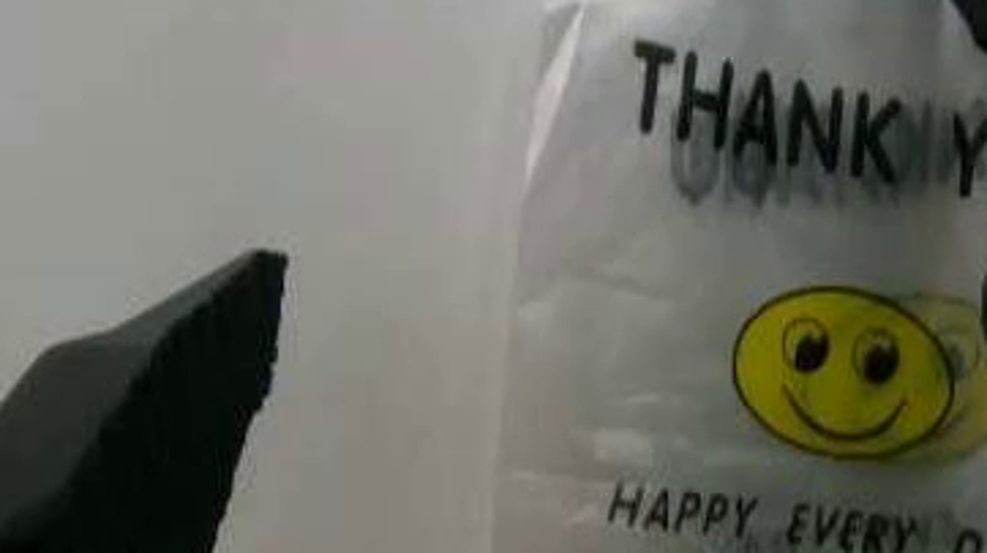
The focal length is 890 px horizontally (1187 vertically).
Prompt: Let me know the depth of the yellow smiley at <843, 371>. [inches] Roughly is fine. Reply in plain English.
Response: The range from the camera to the yellow smiley at <843, 371> is 16in.

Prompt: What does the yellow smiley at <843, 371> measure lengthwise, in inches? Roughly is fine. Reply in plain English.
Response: In the real world, the longest dimension of the yellow smiley at <843, 371> is about 4in.

